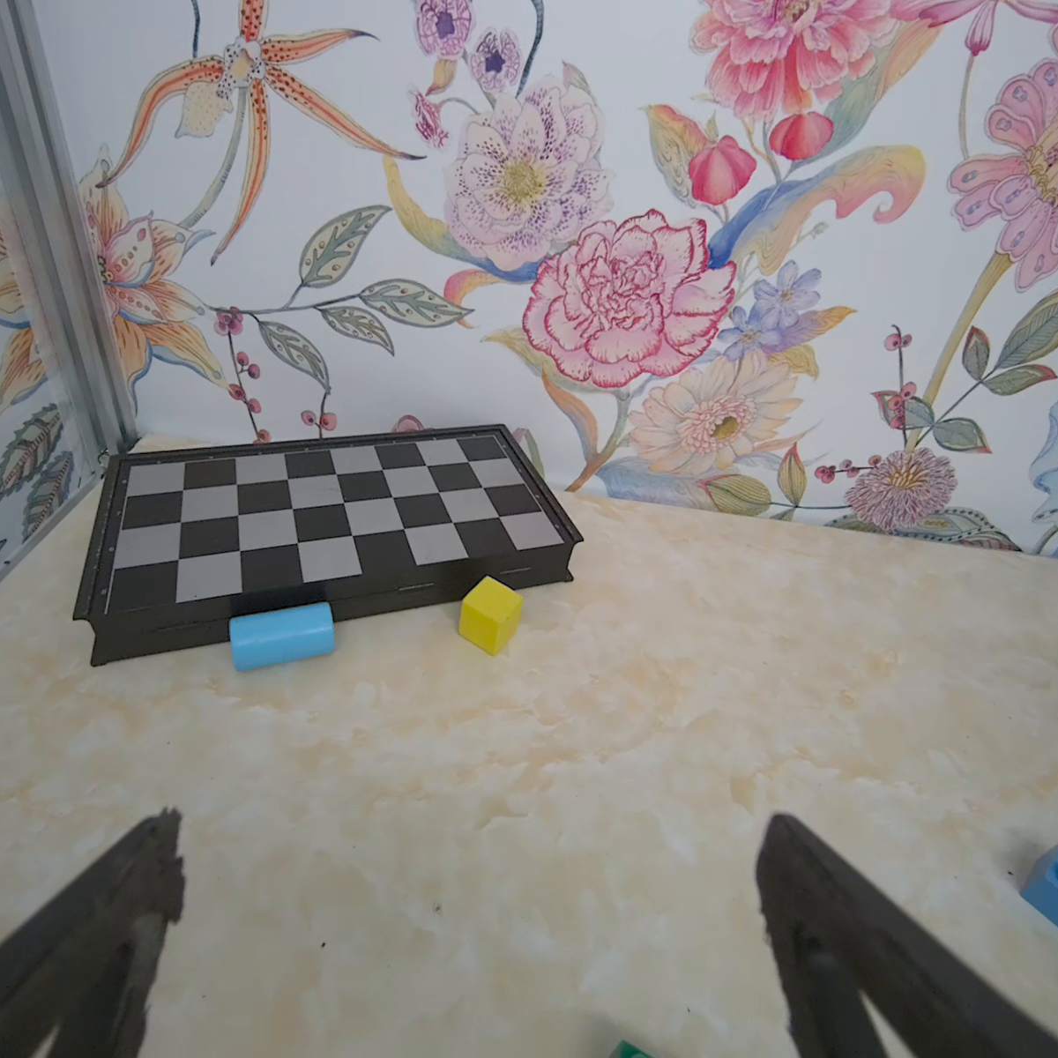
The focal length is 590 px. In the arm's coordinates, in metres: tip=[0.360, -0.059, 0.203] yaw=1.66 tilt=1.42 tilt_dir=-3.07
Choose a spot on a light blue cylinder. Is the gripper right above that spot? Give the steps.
Light blue cylinder: at (282, 636)
Spot straight below the gripper: below the picture
Error right in the picture ≈ -0.090 m
Error up in the picture ≈ 0.194 m
Picture right, in the arm's axes = (cos(yaw), sin(yaw)) = (cos(1.66), sin(1.66)) = (-0.089, 0.996)
Picture up, in the arm's axes = (-sin(yaw), cos(yaw)) = (-0.996, -0.089)
Move = error right × picture right + error up × picture up = -0.090 × (-0.089, 0.996) + 0.194 × (-0.996, -0.089) = (-0.185, -0.107) m
New position = tip + move = (0.360, -0.059) + (-0.185, -0.107) = (0.175, -0.166) m
Length of the move = √((-0.185)² + (-0.107)²) = 0.214 m
Lined up (within 0.02 m)? 0.214 ≥ 0.02, so no
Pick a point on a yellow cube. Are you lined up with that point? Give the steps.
Yellow cube: at (490, 613)
Spot straight below the gripper: below the picture
Error right in the picture ≈ 0.031 m
Error up in the picture ≈ 0.218 m
Picture right, in the arm's axes = (cos(yaw), sin(yaw)) = (cos(1.66), sin(1.66)) = (-0.089, 0.996)
Picture up, in the arm's axes = (-sin(yaw), cos(yaw)) = (-0.996, -0.089)
Move = error right × picture right + error up × picture up = 0.031 × (-0.089, 0.996) + 0.218 × (-0.996, -0.089) = (-0.220, 0.011) m
New position = tip + move = (0.360, -0.059) + (-0.220, 0.011) = (0.140, -0.048) m
Length of the move = √((-0.220)² + 0.011²) = 0.220 m
Lined up (within 0.02 m)? 0.220 ≥ 0.02, so no
